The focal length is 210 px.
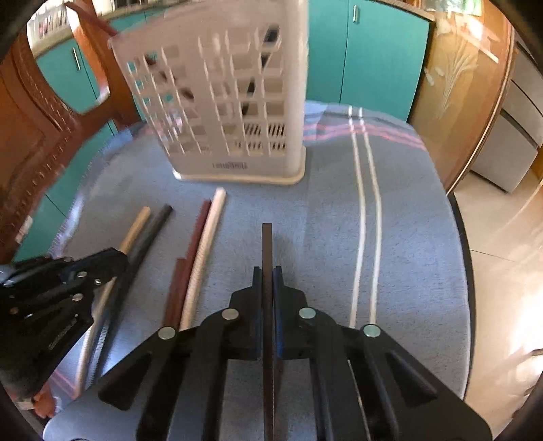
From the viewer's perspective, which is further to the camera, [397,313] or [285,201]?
[285,201]

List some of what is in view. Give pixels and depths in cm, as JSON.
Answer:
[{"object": "white caddy", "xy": [231, 102], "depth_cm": 12.5}, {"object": "dark chopstick", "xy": [267, 251], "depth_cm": 13.2}]

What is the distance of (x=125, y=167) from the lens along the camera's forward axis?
206mm

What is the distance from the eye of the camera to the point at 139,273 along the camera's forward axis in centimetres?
14.2

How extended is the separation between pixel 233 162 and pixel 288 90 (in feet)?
0.27

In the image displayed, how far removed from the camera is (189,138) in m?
0.16

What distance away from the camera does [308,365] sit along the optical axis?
0.329 feet

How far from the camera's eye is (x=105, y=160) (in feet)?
0.73

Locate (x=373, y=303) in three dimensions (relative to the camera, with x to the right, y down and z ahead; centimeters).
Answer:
(6.8, 5.4, 11.7)

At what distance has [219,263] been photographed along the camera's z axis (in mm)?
145

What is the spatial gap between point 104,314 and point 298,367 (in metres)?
0.16

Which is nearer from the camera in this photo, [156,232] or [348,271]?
[348,271]

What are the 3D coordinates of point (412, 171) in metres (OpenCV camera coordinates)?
(0.141, -0.048, 0.165)

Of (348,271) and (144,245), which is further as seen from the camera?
(144,245)

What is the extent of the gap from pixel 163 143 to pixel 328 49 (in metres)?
1.09

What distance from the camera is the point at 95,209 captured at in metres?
0.17

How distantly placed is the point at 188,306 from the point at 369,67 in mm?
1227

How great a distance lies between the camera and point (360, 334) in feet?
0.21
